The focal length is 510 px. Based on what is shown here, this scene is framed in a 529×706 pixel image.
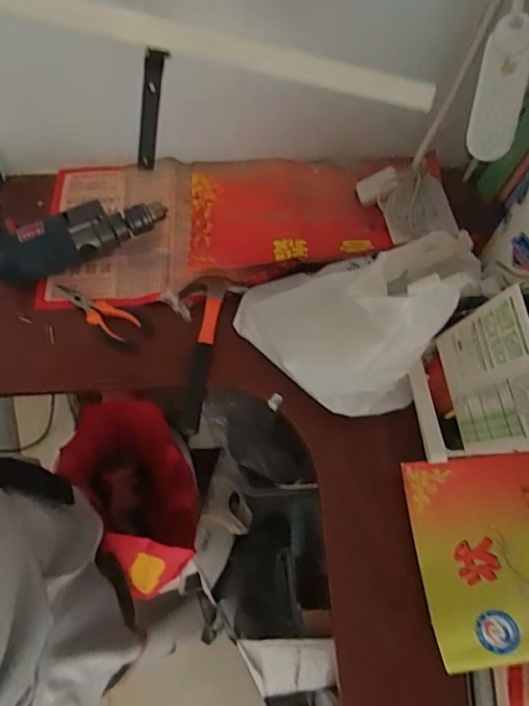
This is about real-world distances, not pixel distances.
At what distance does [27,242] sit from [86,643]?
527 millimetres

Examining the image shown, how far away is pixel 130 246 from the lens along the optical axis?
30.13 inches

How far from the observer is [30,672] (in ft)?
1.280

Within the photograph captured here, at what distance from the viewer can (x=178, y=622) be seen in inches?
47.33

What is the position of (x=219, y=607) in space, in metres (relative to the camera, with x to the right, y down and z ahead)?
(-0.102, 0.581, 1.151)

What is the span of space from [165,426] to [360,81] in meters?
0.717

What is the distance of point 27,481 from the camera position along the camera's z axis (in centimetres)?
52.2

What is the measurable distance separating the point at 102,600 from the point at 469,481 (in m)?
0.448

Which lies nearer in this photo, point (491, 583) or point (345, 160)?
point (491, 583)

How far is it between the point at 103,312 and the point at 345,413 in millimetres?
373

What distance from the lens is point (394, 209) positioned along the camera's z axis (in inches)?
31.27

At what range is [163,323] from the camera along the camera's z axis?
0.731 m

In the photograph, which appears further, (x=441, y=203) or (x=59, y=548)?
(x=441, y=203)

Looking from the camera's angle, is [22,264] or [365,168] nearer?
[22,264]

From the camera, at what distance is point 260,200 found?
2.727ft

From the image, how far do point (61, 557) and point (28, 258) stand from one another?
428mm

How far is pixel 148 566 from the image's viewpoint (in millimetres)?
950

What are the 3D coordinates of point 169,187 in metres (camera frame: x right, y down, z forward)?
(-0.156, -0.272, 0.831)

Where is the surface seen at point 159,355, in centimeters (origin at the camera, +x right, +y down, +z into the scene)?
(-14.9, 0.4, 71.9)

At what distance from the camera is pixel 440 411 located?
0.636 metres

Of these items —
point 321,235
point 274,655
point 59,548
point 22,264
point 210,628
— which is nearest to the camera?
point 59,548

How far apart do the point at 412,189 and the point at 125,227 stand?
443 mm

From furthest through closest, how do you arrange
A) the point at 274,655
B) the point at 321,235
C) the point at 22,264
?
1. the point at 274,655
2. the point at 321,235
3. the point at 22,264
